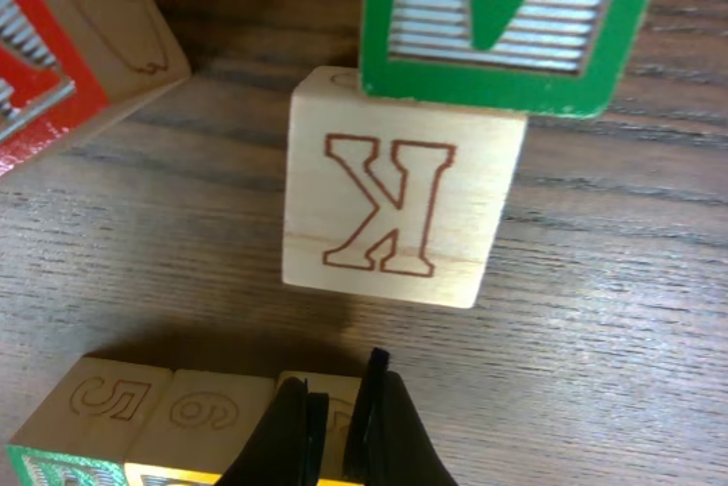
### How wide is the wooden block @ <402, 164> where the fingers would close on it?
3.1 centimeters

